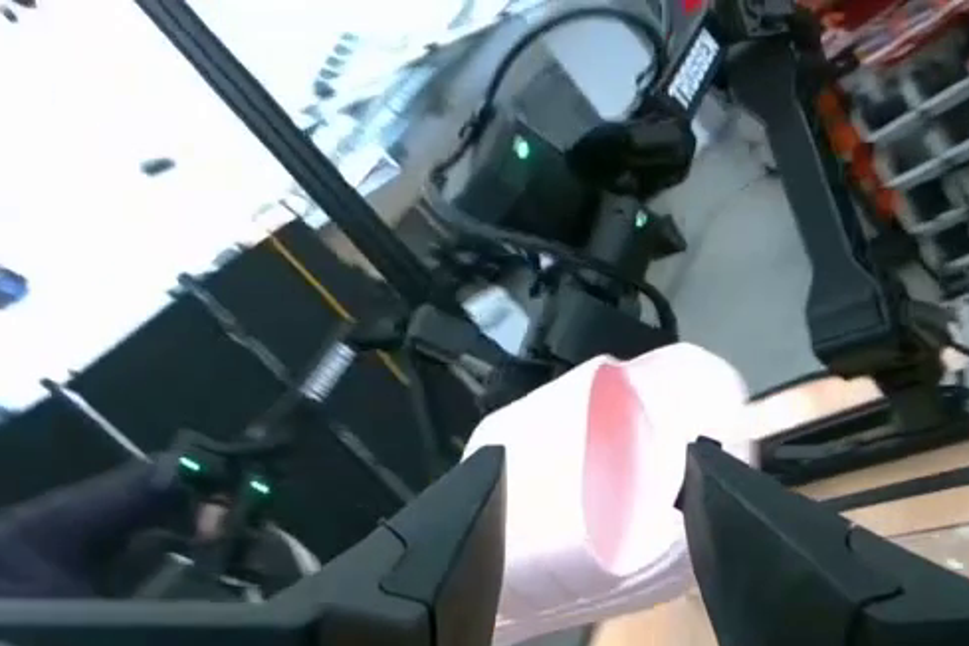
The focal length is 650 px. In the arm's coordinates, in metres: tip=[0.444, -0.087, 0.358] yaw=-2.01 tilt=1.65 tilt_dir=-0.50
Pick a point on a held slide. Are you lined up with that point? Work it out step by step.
Held slide: pixel (637, 466)
Spot straight below the gripper: below the picture
Error right in the picture ≈ -0.010 m
Error up in the picture ≈ 0.115 m
Picture right, in the arm's axes = (cos(yaw), sin(yaw)) = (cos(-2.01), sin(-2.01)) = (-0.425, -0.905)
Picture up, in the arm's axes = (-sin(yaw), cos(yaw)) = (0.905, -0.425)
Move = error right · picture right + error up · picture up = -0.010 · (-0.425, -0.905) + 0.115 · (0.905, -0.425) = (0.108, -0.040) m
Target = tip + move = (0.444, -0.087) + (0.108, -0.040) = (0.552, -0.127) m
Length of the move = √(0.108² + (-0.040)²) = 0.115 m
Lined up (within 0.02 m)? 0.115 ≥ 0.02, so no
